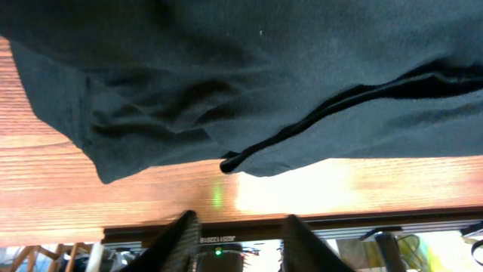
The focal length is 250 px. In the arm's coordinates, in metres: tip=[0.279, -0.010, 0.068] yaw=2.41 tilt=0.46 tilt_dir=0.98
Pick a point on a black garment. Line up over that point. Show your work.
Black garment: at (275, 85)
Where the gripper would land: (234, 116)
Error right in the image ≈ 0.022 m
Error up in the image ≈ 0.013 m
Image right, in the arm's axes = (cos(yaw), sin(yaw)) = (cos(2.41), sin(2.41)) = (-0.744, 0.668)
Image up, in the arm's axes = (-sin(yaw), cos(yaw)) = (-0.668, -0.744)
Move = error right * image right + error up * image up = 0.022 * (-0.744, 0.668) + 0.013 * (-0.668, -0.744) = (-0.025, 0.005) m
Goal = tip + move = (0.279, -0.010) + (-0.025, 0.005) = (0.254, -0.005) m
Distance to move = sqrt((-0.025)^2 + 0.005^2) = 0.025 m
Lined up before moving (within 0.02 m)? 0.025 >= 0.02, so no
